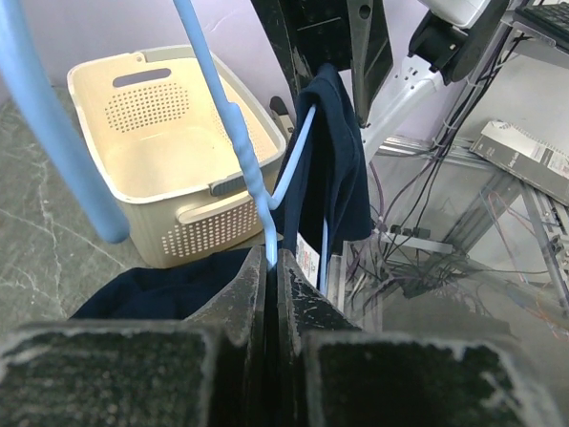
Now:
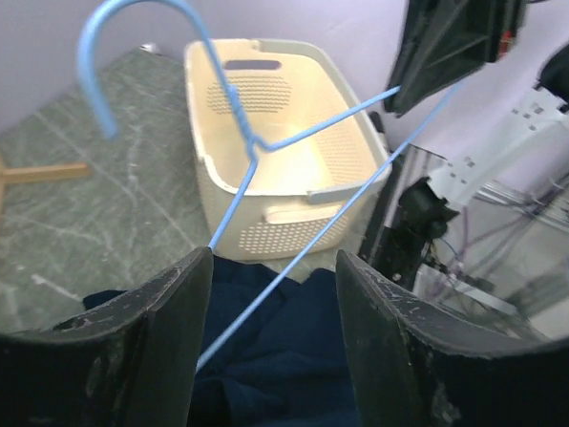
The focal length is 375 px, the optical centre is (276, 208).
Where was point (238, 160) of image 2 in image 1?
[152, 172]
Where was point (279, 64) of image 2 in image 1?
[168, 71]
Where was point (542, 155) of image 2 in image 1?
[432, 102]
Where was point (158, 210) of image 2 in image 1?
[81, 240]
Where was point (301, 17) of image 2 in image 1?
[181, 21]
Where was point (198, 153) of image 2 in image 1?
[100, 174]
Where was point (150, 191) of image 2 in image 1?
[68, 223]
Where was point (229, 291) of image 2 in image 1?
[163, 298]
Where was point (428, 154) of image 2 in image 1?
hidden
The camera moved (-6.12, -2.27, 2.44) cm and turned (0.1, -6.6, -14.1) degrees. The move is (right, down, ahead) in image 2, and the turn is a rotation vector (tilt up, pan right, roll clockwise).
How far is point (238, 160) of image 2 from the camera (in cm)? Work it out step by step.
Match in image 1: (152, 172)
Lens distortion: small
Corrected for the turn = (152, 172) rotated by (-0.1, 6.6, 14.1) degrees = (210, 151)
Shift in x = 210 - 238 = -28 px
Pixels from centre = 210 - 276 = -66 px
Depth = (focal length * move right - pixels from centre * move ahead) / shift = (375 * (-6.12) - (-66) * 2.44) / (-28) = (-2295 - (-161.04)) / (-28) = -2133.96 / (-28) = 76.2 cm
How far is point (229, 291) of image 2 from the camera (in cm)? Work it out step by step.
Match in image 1: (163, 298)
Lens distortion: small
Corrected for the turn = (163, 298) rotated by (-0.1, 6.6, 14.1) degrees = (190, 272)
Shift in x = 190 - 229 = -39 px
Pixels from centre = 190 - 276 = -86 px
Depth = (focal length * move right - pixels from centre * move ahead) / shift = (375 * (-6.12) - (-86) * 2.44) / (-39) = (-2295 - (-209.84)) / (-39) = -2085.16 / (-39) = 53.5 cm
